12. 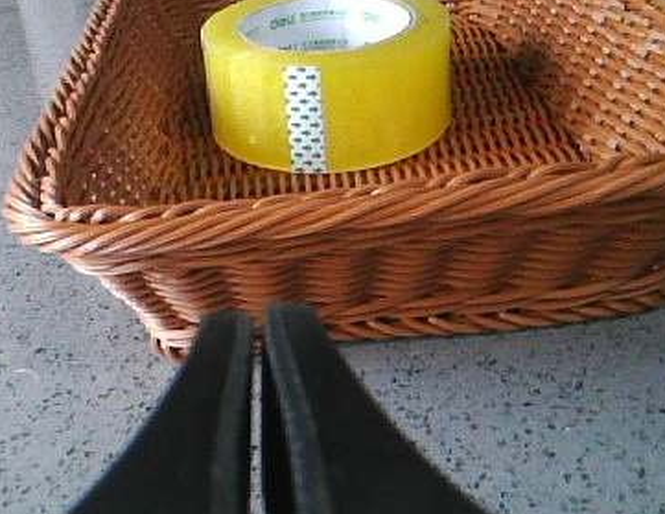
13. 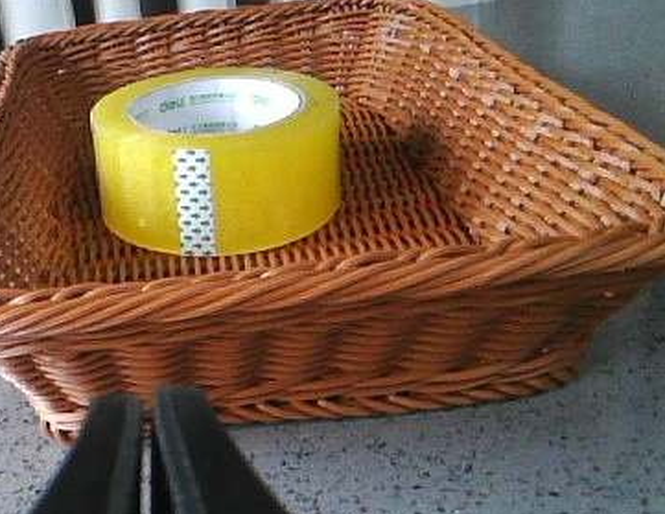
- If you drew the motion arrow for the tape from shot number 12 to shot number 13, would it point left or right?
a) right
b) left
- b
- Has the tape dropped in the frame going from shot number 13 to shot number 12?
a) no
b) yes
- a
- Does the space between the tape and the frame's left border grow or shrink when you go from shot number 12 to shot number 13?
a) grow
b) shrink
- b
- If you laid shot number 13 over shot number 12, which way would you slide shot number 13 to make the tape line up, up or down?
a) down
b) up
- b
